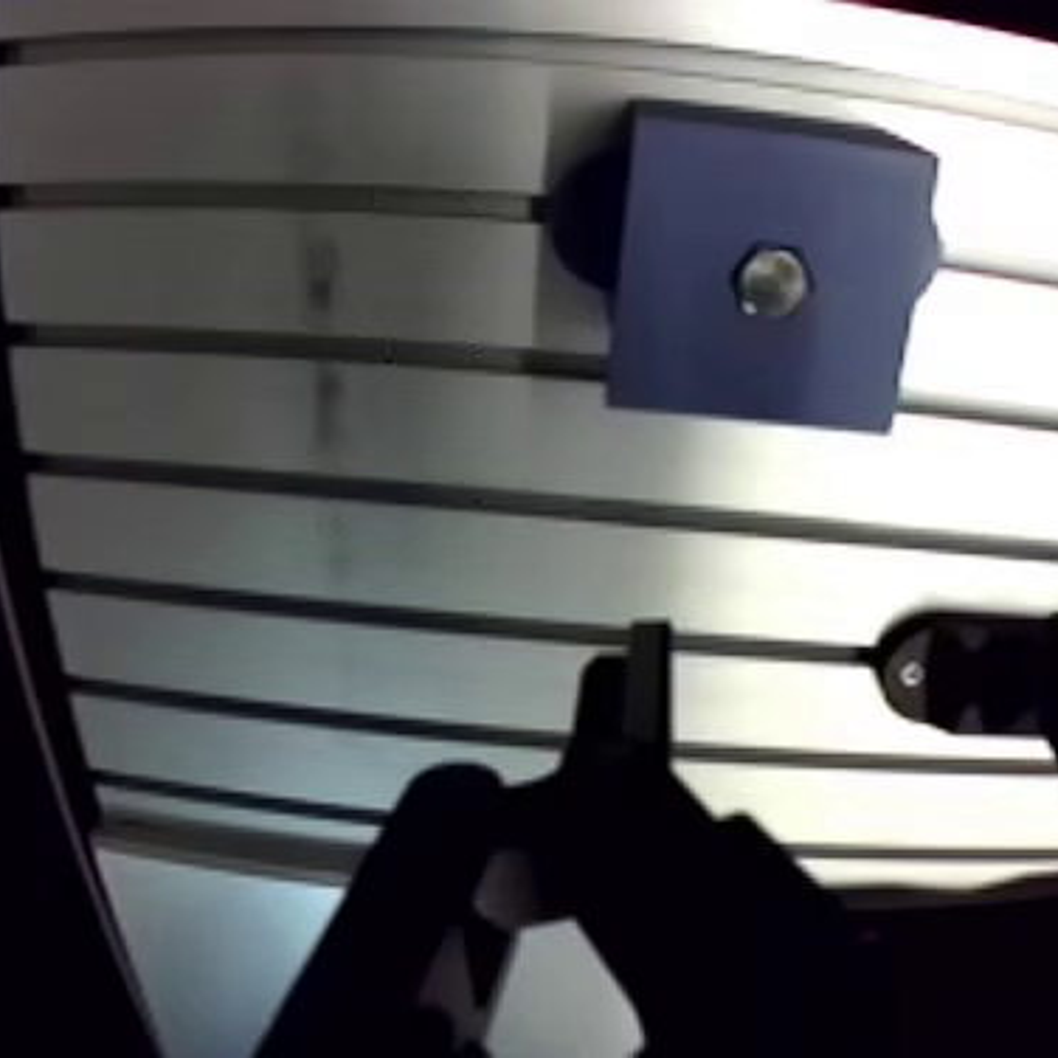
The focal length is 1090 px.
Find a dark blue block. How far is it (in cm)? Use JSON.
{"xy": [747, 181], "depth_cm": 24.6}
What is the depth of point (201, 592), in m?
0.380
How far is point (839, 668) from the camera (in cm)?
39.7
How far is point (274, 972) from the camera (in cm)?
45.6
